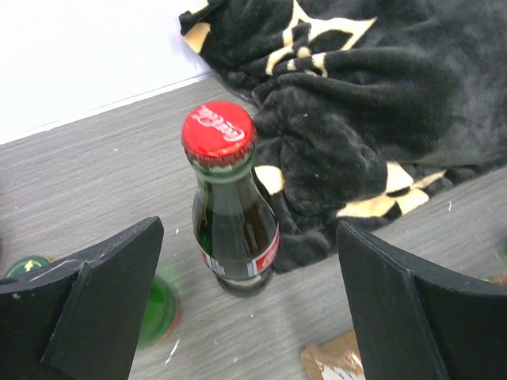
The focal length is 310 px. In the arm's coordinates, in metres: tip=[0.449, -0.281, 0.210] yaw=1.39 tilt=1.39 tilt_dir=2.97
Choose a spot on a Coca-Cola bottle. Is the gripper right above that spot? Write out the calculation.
Coca-Cola bottle: at (236, 233)
Where the gripper would land: (250, 248)
Gap right in the picture ≈ -0.007 m
Gap up in the picture ≈ 0.003 m
Picture right, in the arm's axes = (cos(yaw), sin(yaw)) = (cos(1.39), sin(1.39)) = (0.180, 0.984)
Picture up, in the arm's axes = (-sin(yaw), cos(yaw)) = (-0.984, 0.180)
Move = gap right * picture right + gap up * picture up = -0.007 * (0.180, 0.984) + 0.003 * (-0.984, 0.180) = (-0.004, -0.006) m
Target = tip + move = (0.449, -0.281) + (-0.004, -0.006) = (0.445, -0.287) m
Distance to move = sqrt((-0.004)^2 + (-0.006)^2) = 0.007 m
Lined up (within 0.02 m)? 0.007 < 0.02, so yes
